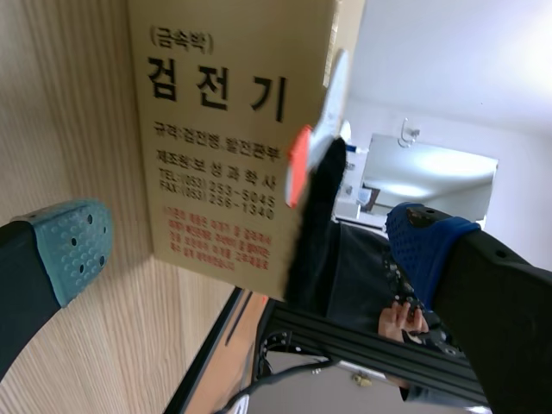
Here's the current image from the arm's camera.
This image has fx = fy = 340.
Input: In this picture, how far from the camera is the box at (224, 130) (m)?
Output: 0.17 m
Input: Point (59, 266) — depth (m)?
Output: 0.09 m
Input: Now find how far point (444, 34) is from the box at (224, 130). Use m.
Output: 1.80 m
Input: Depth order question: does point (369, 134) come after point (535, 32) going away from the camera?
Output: yes
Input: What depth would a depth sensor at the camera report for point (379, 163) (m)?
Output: 2.74 m
